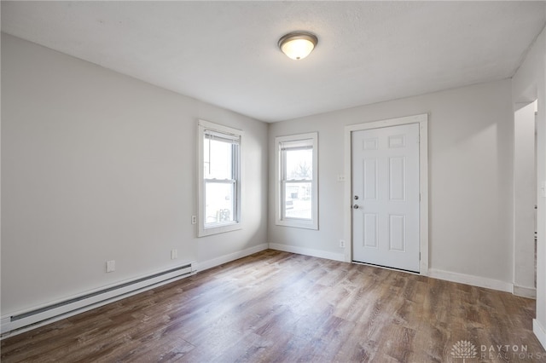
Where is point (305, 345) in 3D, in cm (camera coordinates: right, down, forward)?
(26, 132, 209)

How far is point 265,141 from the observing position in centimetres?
525

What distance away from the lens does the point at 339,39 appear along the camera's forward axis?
7.53 ft

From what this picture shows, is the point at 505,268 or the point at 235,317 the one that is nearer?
the point at 235,317

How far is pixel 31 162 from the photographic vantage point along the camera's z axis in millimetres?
2355

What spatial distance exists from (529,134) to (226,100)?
385 cm

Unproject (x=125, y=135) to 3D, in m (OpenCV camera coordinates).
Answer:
(-1.74, -0.55, 3.05)

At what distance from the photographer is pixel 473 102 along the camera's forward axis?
131 inches

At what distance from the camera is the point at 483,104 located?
10.7 ft

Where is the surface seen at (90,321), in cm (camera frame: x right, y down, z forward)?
(-174, 133, 246)

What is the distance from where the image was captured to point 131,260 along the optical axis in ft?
10.1

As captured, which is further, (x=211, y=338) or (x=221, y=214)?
(x=221, y=214)

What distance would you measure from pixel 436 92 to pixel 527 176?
148 cm

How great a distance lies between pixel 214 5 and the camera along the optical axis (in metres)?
1.86

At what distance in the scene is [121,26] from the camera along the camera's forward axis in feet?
6.98

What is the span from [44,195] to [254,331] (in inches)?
91.2

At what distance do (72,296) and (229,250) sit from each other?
7.24 ft

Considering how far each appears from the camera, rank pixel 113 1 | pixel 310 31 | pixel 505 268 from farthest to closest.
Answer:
pixel 505 268 → pixel 310 31 → pixel 113 1

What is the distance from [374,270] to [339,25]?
331cm

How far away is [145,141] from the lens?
3248 mm

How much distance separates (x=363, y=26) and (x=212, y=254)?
11.7ft

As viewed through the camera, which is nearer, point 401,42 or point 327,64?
point 401,42

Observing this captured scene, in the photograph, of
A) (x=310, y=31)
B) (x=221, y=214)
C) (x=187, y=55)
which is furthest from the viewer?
(x=221, y=214)
